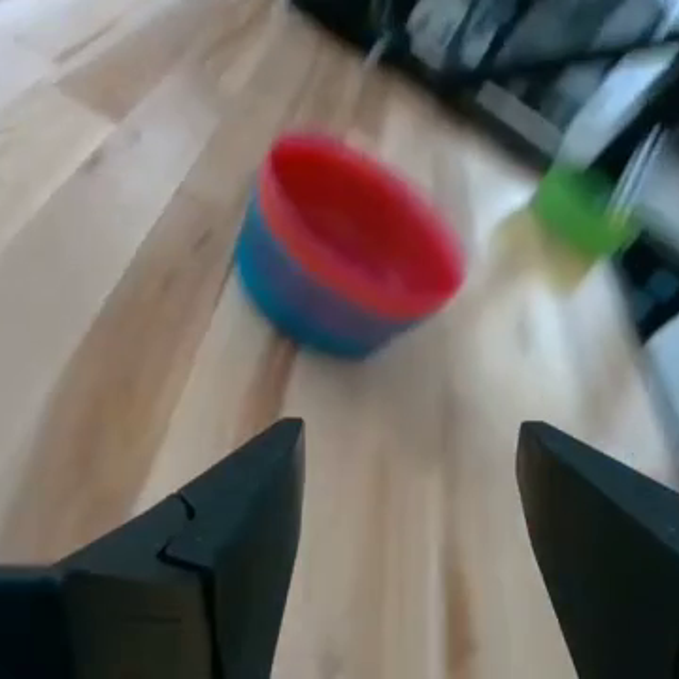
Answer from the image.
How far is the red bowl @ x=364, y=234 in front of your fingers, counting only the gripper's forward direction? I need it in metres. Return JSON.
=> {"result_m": 0.274}
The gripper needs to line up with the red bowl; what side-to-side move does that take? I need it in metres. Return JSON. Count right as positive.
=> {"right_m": -0.012}
